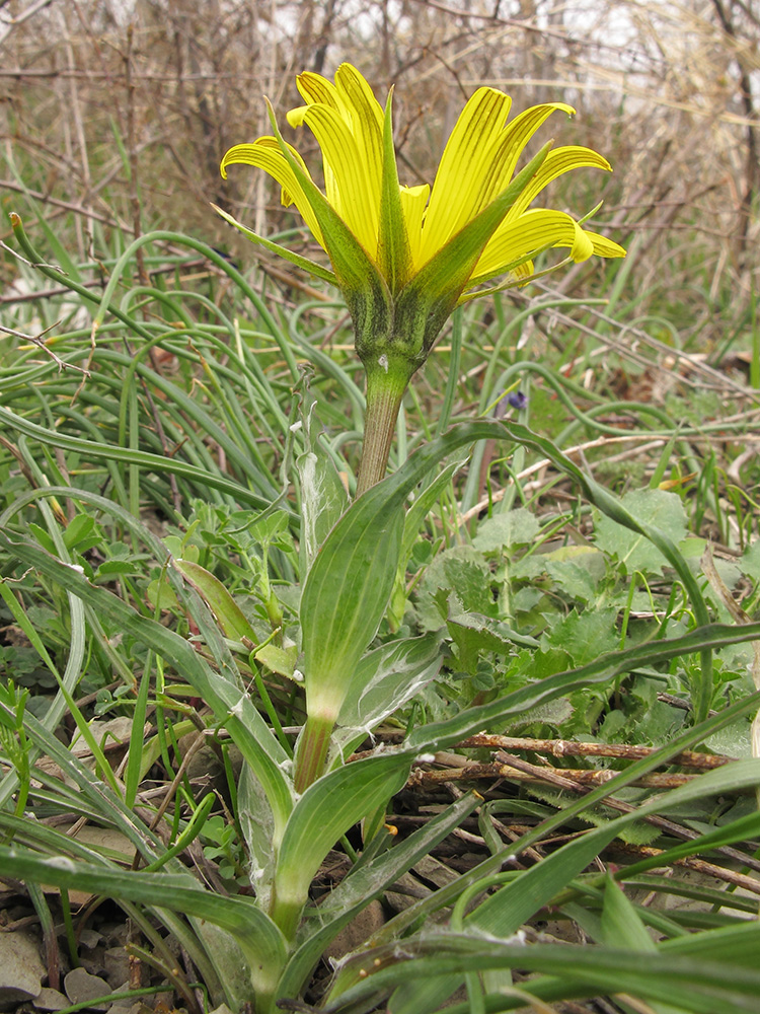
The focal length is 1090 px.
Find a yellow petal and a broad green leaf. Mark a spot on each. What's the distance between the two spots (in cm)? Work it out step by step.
Yellow petal: pixel (464, 169), depth ≈ 13.4 cm
Broad green leaf: pixel (349, 594), depth ≈ 13.0 cm
Difference across the image ≈ 5.4 cm
Depth difference = 13.4 - 13.0 = 0.4 cm
Distance = √(difference across the image² + depth difference²) = √(5.4² + 0.4²) = 5.4 cm
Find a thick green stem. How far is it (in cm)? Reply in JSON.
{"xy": [381, 418], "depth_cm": 13.8}
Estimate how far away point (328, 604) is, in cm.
13.1
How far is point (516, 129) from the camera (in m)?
0.135
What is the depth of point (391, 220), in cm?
12.9
